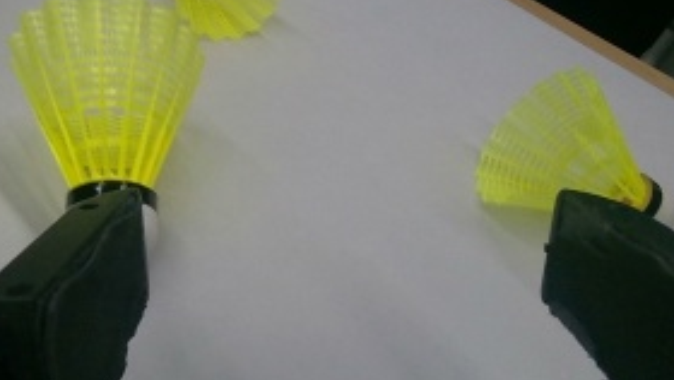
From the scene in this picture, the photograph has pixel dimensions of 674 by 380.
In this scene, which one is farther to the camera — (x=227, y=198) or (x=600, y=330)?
(x=227, y=198)

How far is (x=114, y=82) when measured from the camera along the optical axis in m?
0.159

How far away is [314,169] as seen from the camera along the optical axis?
0.715 ft

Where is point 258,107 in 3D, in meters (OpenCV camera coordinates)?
(-0.036, -0.038, 0.238)

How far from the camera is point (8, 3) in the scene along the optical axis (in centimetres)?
23.8

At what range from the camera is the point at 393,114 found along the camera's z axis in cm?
26.5

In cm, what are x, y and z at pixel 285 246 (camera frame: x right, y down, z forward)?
(-1.9, 2.0, 18.5)

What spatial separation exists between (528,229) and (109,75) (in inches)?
7.03

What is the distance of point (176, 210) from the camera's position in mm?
182

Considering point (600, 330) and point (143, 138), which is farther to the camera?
point (143, 138)

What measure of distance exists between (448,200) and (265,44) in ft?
0.422

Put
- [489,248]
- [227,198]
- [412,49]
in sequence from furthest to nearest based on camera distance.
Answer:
[412,49] > [489,248] > [227,198]

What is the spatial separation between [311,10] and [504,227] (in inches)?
7.01

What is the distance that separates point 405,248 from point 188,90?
99 mm

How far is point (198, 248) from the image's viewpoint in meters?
0.173

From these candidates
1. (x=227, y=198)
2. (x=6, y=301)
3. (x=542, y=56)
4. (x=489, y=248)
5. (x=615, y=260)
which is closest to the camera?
(x=6, y=301)

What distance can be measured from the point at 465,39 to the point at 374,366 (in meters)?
0.255

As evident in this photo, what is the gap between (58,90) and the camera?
15.5 centimetres

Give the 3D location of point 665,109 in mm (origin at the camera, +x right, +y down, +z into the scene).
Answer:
(217, -54, 361)

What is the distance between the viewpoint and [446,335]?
0.591 ft

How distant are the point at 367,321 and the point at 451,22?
0.258m

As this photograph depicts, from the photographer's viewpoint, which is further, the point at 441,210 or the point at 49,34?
the point at 441,210

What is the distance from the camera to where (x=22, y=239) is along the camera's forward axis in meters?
0.156
